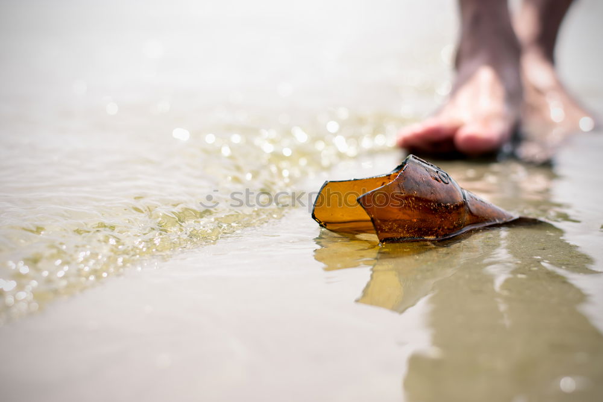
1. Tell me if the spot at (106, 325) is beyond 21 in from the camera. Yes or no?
no
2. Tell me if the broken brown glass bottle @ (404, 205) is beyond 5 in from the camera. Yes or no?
yes
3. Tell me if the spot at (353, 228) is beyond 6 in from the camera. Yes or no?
yes
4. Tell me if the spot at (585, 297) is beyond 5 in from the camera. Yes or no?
yes
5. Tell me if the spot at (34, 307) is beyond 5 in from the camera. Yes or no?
yes
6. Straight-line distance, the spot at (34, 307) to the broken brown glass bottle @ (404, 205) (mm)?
187 mm
